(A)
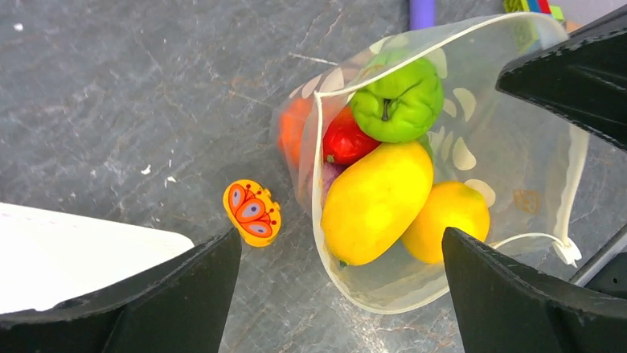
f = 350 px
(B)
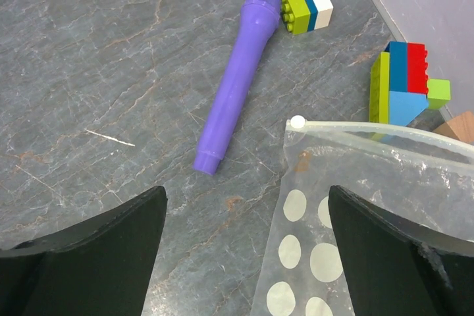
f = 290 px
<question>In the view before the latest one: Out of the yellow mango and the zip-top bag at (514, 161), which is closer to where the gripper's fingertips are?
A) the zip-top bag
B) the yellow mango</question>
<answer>B</answer>
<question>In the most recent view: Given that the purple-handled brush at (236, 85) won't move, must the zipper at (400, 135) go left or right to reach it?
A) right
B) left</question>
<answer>B</answer>
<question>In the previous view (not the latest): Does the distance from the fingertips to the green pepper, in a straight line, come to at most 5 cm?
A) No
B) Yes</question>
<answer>A</answer>
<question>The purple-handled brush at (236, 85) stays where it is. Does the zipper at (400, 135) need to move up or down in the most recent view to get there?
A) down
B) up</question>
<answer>B</answer>
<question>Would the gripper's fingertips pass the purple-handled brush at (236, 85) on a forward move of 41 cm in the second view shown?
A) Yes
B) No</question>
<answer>A</answer>
